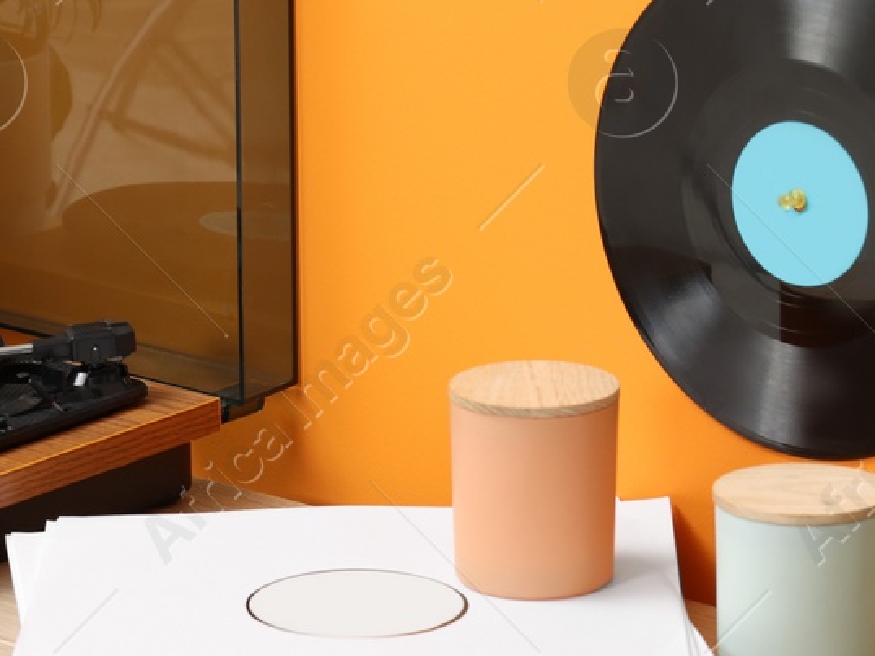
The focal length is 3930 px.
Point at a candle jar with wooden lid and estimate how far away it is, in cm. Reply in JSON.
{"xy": [532, 477], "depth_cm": 176.8}
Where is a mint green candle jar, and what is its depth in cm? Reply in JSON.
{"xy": [804, 583], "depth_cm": 172.6}
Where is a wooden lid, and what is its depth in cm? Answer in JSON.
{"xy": [804, 492], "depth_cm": 174.3}
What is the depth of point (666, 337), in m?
1.895
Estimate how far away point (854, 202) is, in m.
1.801
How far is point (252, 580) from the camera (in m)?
1.826
